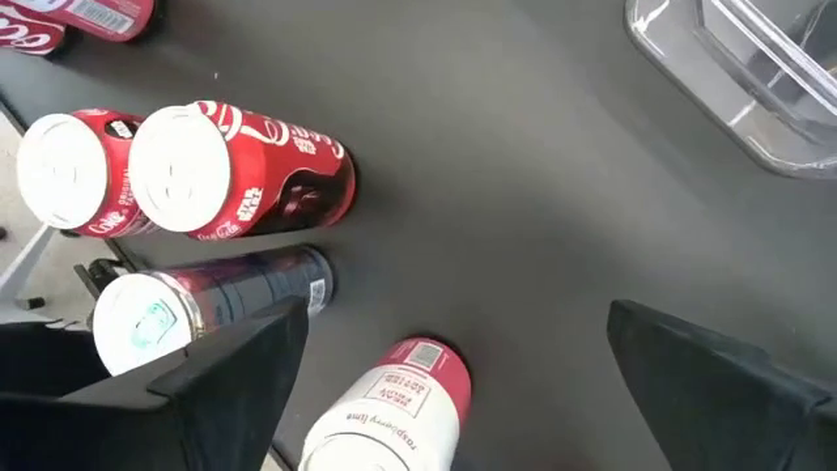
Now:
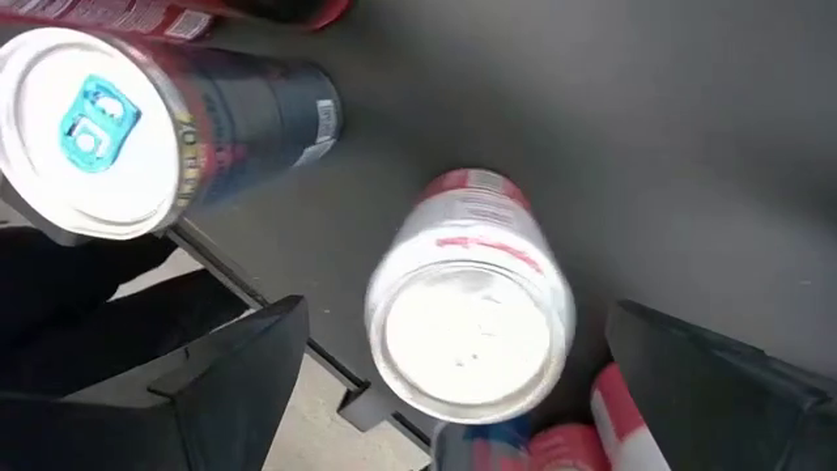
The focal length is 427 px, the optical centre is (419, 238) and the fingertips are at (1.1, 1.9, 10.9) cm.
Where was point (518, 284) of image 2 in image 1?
[399, 457]
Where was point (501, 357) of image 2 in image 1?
out of view
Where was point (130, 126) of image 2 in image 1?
[169, 326]
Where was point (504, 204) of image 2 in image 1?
[419, 385]
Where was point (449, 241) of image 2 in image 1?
[354, 416]
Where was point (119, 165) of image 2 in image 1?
[158, 347]
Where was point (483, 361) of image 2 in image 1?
out of view
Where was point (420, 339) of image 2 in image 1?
out of view
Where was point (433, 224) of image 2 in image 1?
[354, 397]
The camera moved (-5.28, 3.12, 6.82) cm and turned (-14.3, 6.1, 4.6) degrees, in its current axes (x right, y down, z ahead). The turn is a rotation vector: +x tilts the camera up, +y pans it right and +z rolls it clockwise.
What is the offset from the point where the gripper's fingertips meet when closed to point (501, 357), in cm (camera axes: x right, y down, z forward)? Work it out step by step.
In image 1: out of view, so can't triangulate
Depth by eye: about 15.6 cm
Right of the camera = (x - centre x) * depth / focal length = (501 - 419) * 15.6 / 427 = 3.0 cm
Down from the camera = (y - centre y) * depth / focal length = (357 - 238) * 15.6 / 427 = 4.3 cm
Offset = (right, down, depth) - fingertips = (3.0, 4.3, 15.6) - (1.1, 1.9, 10.9) = (1.9, 2.4, 4.7) cm
Would closing now pinch that exact spot? no
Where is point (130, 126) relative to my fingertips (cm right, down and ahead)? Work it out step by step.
In image 1: (169, 326)
Lens distortion: small
With the camera's turn undone = (169, 326) rotated by (14.3, -6.1, -4.6) degrees = (116, 243)
Parallax in y = 243 - 126 = 117 px
Pixels from centre = 243 - 238 = 5 px
Depth = (focal length * move down - pixels from centre * move ahead) / parallax = (427 * 3.12 - 5 * 6.82) / 117 = (1332.24 - 34.1) / 117 = 1298.14 / 117 = 11.1 cm
Right of the camera = (x - centre x) * depth / focal length = (130 - 419) * 11.1 / 427 = -7.5 cm
Down from the camera = (y - centre y) * depth / focal length = (126 - 238) * 11.1 / 427 = -2.9 cm
Offset = (right, down, depth) - fingertips = (-7.5, -2.9, 11.1) - (1.1, 1.9, 10.9) = (-8.6, -4.8, 0.2) cm
Would closing now pinch that exact spot? no
